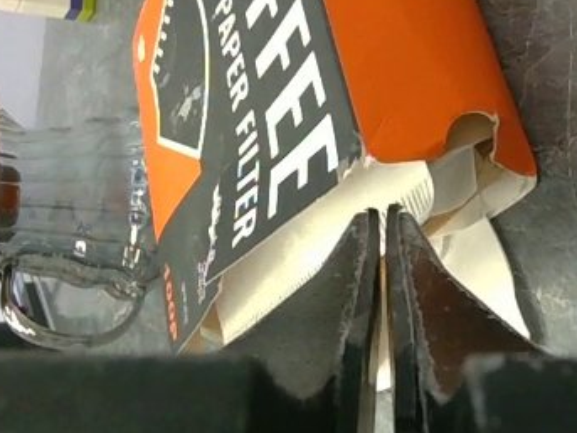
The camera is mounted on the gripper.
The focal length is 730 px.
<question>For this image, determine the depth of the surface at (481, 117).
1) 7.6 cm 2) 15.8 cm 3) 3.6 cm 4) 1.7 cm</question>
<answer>2</answer>
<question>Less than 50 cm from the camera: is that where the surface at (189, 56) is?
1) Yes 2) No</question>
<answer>1</answer>
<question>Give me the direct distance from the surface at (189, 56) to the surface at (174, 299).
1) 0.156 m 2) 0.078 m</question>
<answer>2</answer>
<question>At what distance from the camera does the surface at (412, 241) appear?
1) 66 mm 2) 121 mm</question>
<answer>2</answer>
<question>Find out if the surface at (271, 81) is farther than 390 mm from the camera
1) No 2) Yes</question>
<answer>1</answer>
